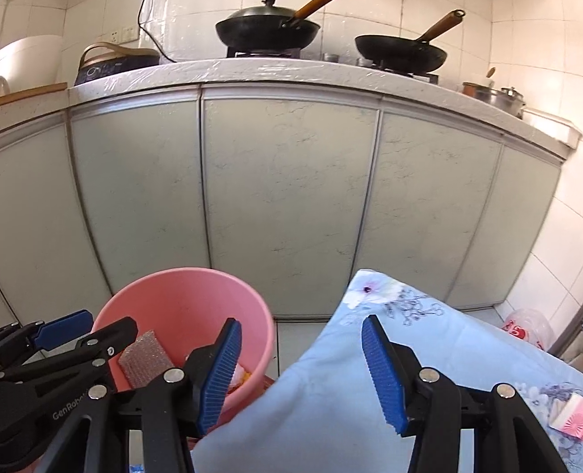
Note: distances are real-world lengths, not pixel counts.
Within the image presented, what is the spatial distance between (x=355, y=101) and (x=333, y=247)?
37.9cm

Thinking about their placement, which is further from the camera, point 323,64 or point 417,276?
point 417,276

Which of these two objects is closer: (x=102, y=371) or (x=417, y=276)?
(x=102, y=371)

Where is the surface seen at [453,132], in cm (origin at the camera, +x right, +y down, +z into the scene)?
(40.2, -26.8, 57.1)

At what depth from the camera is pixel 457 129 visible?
566 mm

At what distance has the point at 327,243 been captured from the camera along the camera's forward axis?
0.72 meters

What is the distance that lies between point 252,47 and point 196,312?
71.9 centimetres

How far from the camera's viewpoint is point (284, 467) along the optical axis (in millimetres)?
165

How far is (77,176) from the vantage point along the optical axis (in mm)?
565

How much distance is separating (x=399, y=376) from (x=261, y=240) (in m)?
0.65

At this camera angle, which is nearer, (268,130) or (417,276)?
(268,130)

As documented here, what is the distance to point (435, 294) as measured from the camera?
0.86m

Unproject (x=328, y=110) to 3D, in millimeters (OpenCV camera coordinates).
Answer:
(78, -274, 550)

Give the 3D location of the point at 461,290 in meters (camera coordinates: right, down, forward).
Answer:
(0.627, 0.191, 0.860)

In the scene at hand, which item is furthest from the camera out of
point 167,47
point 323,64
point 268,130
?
point 167,47

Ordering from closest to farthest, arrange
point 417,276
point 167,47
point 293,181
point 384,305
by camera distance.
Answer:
point 384,305 → point 293,181 → point 417,276 → point 167,47

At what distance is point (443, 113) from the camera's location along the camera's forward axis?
546 millimetres

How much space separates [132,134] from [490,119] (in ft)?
2.93

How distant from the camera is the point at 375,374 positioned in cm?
9.1

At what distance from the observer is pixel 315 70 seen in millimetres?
490

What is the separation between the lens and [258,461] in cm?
16.7

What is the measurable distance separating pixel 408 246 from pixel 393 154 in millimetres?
279

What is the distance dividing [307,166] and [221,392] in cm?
57.7
